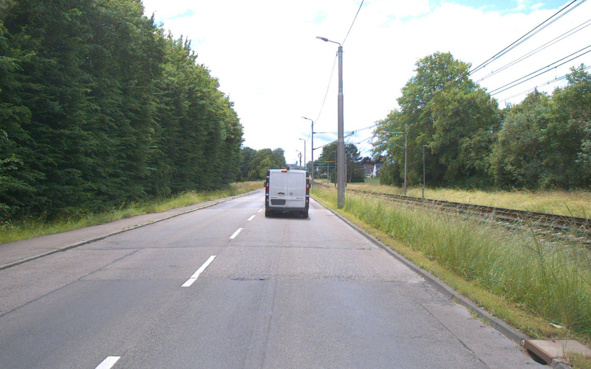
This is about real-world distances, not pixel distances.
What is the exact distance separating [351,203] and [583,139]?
24.1m

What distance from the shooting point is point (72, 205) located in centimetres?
2300

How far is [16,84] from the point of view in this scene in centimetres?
1657

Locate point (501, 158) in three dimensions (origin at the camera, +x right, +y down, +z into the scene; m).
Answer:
(20.37, -2.43, 50.63)

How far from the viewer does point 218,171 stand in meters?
62.1

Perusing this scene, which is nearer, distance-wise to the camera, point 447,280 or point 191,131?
point 447,280

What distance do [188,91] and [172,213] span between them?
837 inches

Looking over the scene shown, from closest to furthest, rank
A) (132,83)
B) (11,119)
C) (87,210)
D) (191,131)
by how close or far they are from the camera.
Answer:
(11,119)
(87,210)
(132,83)
(191,131)

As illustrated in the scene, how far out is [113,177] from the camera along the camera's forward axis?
94.8 ft

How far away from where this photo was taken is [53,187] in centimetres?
2012

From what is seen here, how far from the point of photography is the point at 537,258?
6.10m

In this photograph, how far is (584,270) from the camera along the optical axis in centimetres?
521

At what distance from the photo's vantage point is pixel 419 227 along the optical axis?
1187 centimetres

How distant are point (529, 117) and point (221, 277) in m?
43.9

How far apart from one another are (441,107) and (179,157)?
112 ft

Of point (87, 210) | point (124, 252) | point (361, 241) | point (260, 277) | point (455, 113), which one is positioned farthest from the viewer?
point (455, 113)

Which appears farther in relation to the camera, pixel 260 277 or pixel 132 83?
pixel 132 83

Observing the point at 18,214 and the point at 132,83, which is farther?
the point at 132,83

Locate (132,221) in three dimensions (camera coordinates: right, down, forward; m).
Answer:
(-6.60, 1.41, 20.90)

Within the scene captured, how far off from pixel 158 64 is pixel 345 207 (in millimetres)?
14161

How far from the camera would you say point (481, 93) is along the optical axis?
60.9 meters

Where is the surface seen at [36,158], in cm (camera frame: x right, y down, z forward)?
(-950, -90, 1892)

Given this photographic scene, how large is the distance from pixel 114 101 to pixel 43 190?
757 cm
